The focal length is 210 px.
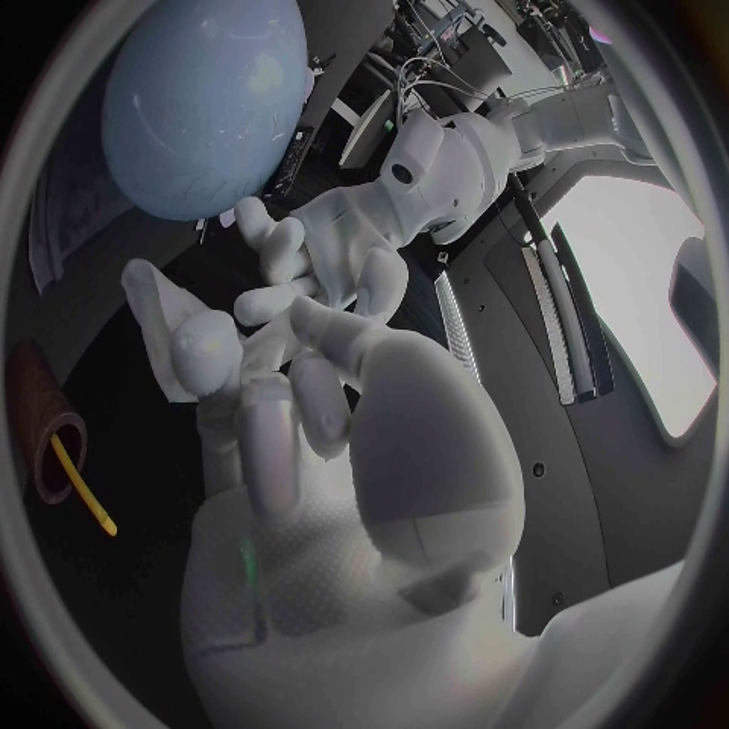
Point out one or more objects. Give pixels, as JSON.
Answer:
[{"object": "sheet mask", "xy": [151, 312]}, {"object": "dark reddish cup", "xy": [37, 412]}, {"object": "yellow handle", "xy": [84, 492]}]

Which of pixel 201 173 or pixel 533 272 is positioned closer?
pixel 201 173

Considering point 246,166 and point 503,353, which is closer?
point 246,166

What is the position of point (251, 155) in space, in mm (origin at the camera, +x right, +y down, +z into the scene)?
(-72, -113, 99)

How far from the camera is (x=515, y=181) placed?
43.0 centimetres

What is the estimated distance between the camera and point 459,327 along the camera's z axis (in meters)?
2.06

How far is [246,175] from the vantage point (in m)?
0.11

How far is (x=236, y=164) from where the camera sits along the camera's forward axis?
9.5 centimetres

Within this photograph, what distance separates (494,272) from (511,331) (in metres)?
0.76

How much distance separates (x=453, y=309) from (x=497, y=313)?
2.083 ft

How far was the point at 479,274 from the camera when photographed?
212.4cm

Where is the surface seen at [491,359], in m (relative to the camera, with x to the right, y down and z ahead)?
(1.170, -0.037, 1.583)

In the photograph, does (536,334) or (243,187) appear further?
(536,334)

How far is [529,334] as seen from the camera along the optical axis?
132.2 centimetres

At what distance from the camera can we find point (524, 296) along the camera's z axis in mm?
1469

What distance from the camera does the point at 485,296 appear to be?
191.1 centimetres

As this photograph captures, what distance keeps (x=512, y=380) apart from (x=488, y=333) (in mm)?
510

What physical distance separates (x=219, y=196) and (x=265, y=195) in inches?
18.38
